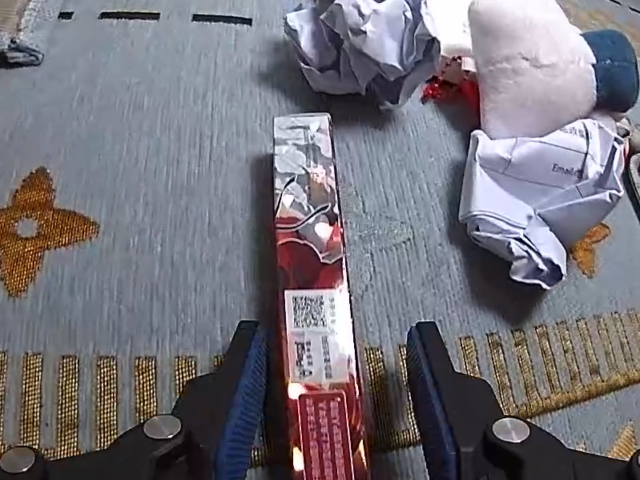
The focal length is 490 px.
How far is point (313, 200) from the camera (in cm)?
13.3
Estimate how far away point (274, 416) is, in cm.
12.0
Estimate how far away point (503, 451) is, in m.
0.071
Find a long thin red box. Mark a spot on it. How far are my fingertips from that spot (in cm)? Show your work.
Where the fingertips would meet: pixel (332, 337), depth ≈ 13.1 cm
Long thin red box: pixel (319, 348), depth ≈ 11.3 cm
Forward = object depth - fingertip depth = 11.3 - 13.1 = -1.8 cm
Right of the fingertips ≈ -0.3 cm
Down from the fingertips ≈ -0.2 cm
Straight-line distance = √(forward² + right² + down²) = √((-1.8)² + (-0.3)² + (-0.2)²) = 1.8 cm
